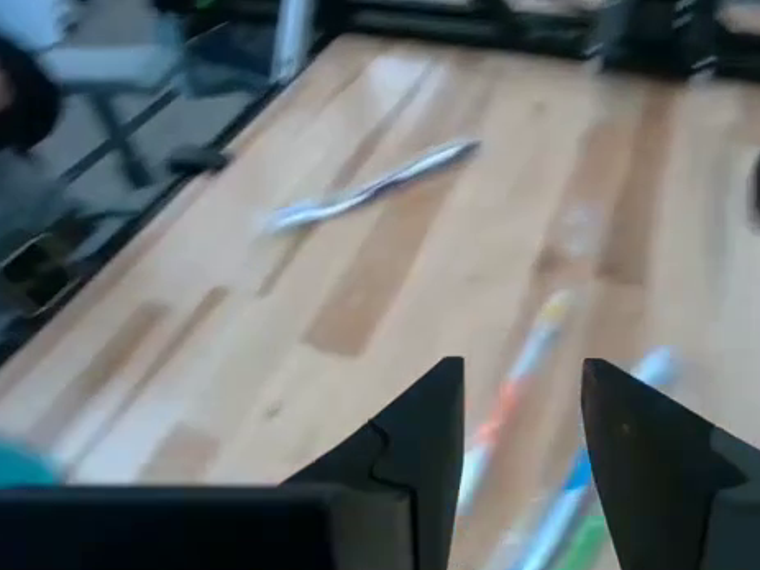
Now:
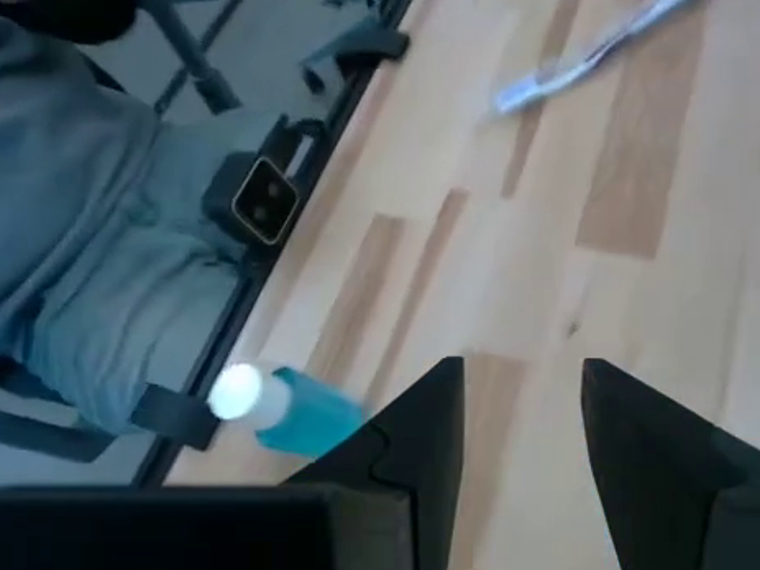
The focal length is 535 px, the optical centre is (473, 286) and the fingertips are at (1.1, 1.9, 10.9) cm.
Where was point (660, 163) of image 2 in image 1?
[389, 283]
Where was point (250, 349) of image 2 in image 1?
out of view
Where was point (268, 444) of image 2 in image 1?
out of view
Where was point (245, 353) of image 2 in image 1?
out of view
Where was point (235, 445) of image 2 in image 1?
out of view
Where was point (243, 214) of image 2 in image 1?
[10, 284]
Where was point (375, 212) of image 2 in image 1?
[144, 299]
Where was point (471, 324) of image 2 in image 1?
[191, 401]
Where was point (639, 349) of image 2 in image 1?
[319, 434]
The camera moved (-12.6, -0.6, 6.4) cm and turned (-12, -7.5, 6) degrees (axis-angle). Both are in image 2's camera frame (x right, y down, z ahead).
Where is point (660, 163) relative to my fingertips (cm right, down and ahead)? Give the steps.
In image 1: (389, 283)
Lens distortion: small
Without the rotation = (389, 283) rotated by (12, 7.5, -6) degrees = (453, 175)
Disparity in x = 453 - 660 = -207 px
Pixels from centre = 453 - 473 = -20 px
Depth = (focal length * move right - pixels from centre * move ahead) / disparity = (535 * (-12.6) - (-20) * 6.4) / (-207) = (-6741 - (-128)) / (-207) = -6613 / (-207) = 31.9 cm
Right of the camera = (x - centre x) * depth / focal length = (660 - 473) * 31.9 / 535 = 11.2 cm
Down from the camera = (y - centre y) * depth / focal length = (163 - 286) * 31.9 / 535 = -7.3 cm
Offset = (right, down, depth) - fingertips = (11.2, -7.3, 31.9) - (1.1, 1.9, 10.9) = (10.1, -9.2, 21.0) cm
Between the fingers? no
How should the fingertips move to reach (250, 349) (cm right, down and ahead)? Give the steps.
In image 1: out of view, so can't triangulate
Estimated depth ≈ 32.3 cm
Right of the camera = (x - centre x) * depth / focal length = (250 - 473) * 32.3 / 535 = -13.5 cm
Down from the camera = (y - centre y) * depth / focal length = (349 - 286) * 32.3 / 535 = 3.8 cm
Offset = (right, down, depth) - fingertips = (-13.5, 3.8, 32.3) - (1.1, 1.9, 10.9) = (-14.6, 1.9, 21.4) cm
Between the fingers? no
